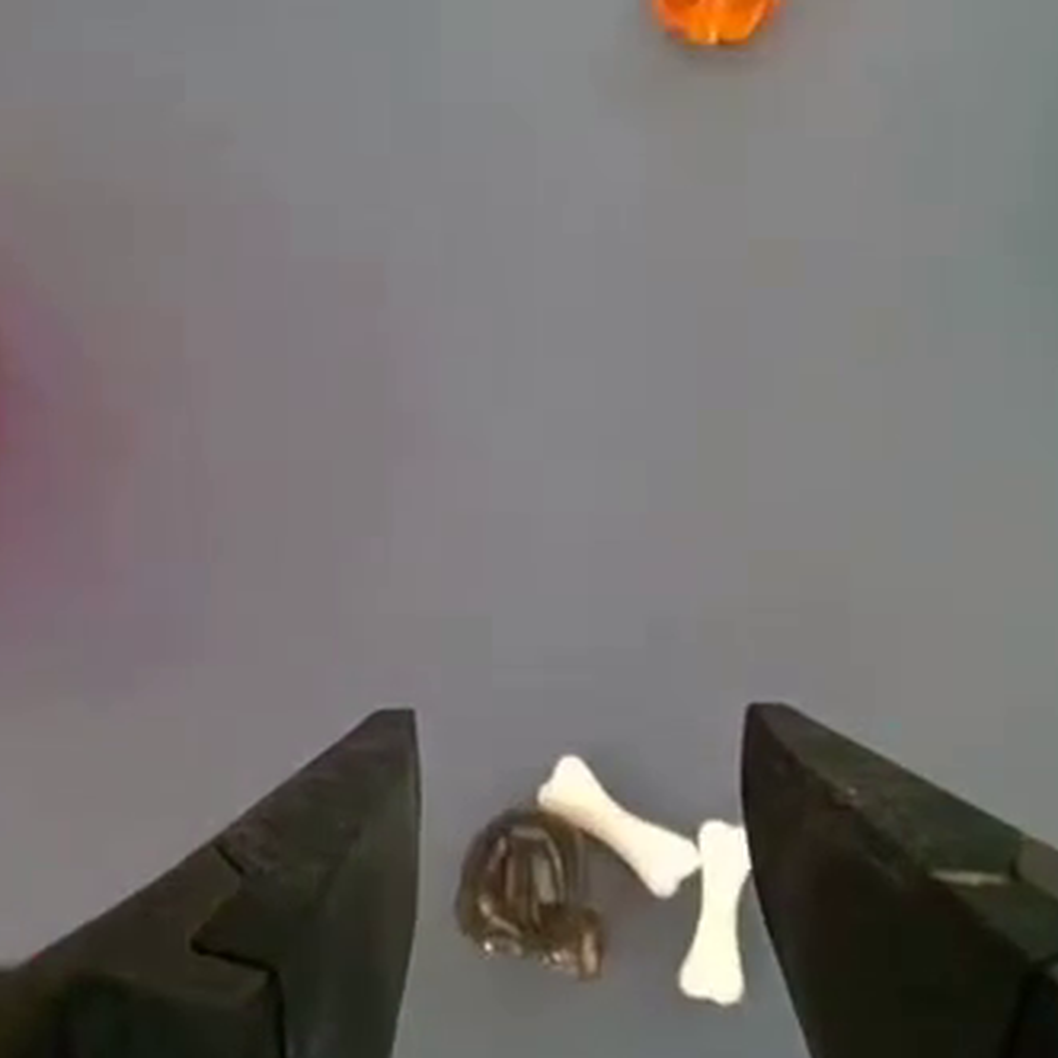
Could you tell me the width of the dark trinket at [532, 890], in centimetres?
1.8 cm
